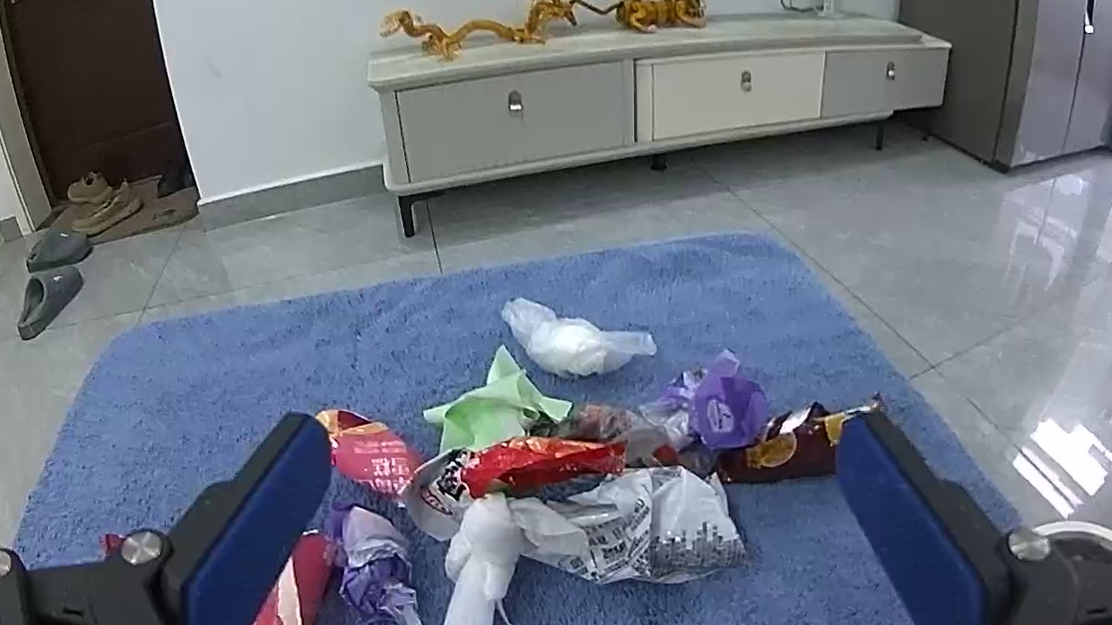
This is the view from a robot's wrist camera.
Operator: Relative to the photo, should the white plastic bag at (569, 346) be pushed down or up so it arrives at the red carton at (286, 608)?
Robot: Down
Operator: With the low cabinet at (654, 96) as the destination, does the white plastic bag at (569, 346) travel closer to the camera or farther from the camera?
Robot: Farther
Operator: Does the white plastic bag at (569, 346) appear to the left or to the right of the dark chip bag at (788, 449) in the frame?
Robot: Left
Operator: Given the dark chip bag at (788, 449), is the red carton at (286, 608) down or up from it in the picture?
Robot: Down
